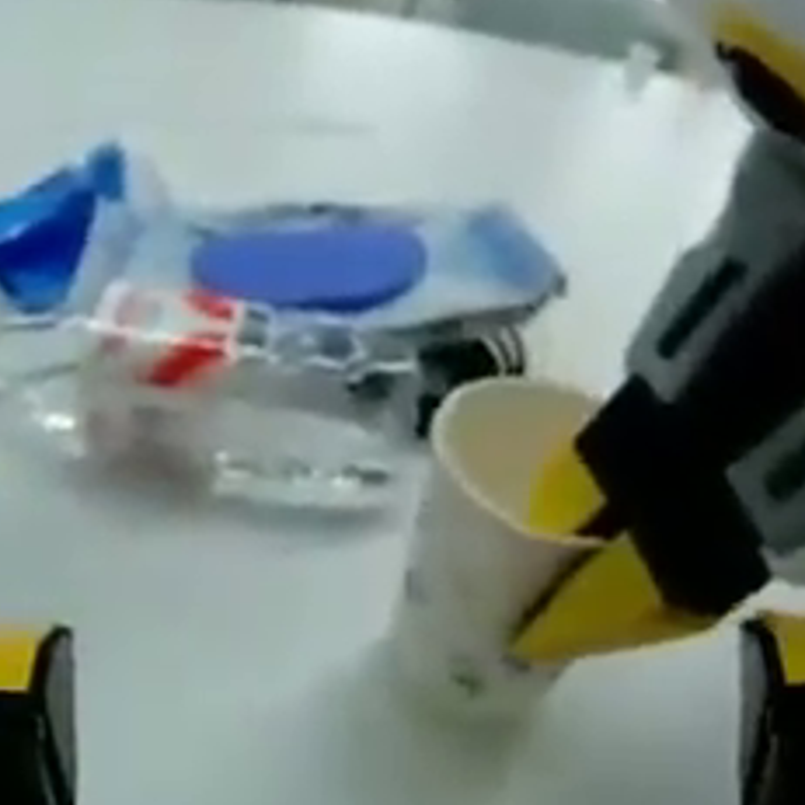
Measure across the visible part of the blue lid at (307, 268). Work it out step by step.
True span ~ 10.7 cm
Endpoints: (193, 268), (423, 268)
Span in pixels = 423 - 193 = 230 px
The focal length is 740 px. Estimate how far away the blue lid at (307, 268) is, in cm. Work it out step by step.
Depth = focal length * true span / span in pixels = 740 * 10.7 / 230 = 34.4 cm
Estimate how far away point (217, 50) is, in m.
0.78
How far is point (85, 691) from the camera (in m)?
0.17
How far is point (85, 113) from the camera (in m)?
0.53
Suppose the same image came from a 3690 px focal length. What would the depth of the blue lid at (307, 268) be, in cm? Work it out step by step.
Depth = focal length * true span / span in pixels = 3690 * 10.7 / 230 = 171.7 cm
